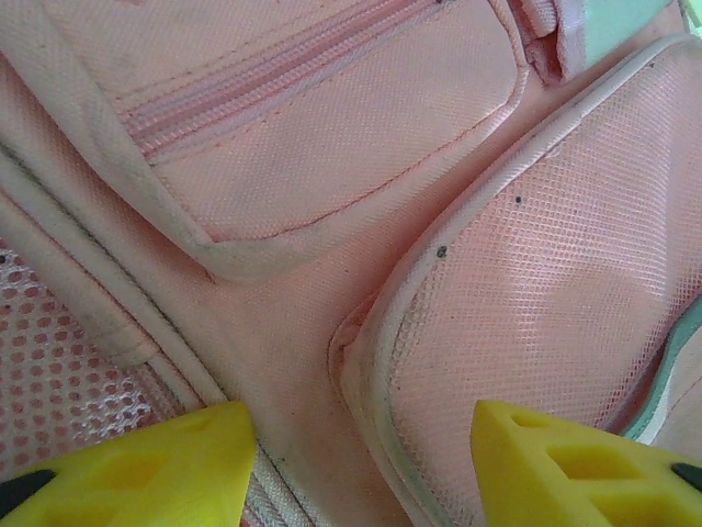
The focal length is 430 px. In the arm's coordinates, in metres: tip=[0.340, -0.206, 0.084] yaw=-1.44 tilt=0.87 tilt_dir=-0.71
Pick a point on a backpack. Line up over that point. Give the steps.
Backpack: pixel (329, 143)
Spot straight below the gripper: (340, 414)
Gap right in the picture ≈ -0.007 m
Gap up in the picture ≈ 0.059 m
Picture right, in the arm's axes = (cos(yaw), sin(yaw)) = (cos(-1.44), sin(-1.44)) = (0.130, -0.991)
Picture up, in the arm's axes = (-sin(yaw), cos(yaw)) = (0.991, 0.130)
Move = gap right · picture right + gap up · picture up = -0.007 · (0.130, -0.991) + 0.059 · (0.991, 0.130) = (0.058, 0.015) m
Target = tip + move = (0.340, -0.206) + (0.058, 0.015) = (0.398, -0.191) m
Distance to move = √(0.058² + 0.015²) = 0.060 m
Lined up to begin with (within 0.02 m)? 0.060 ≥ 0.02, so no
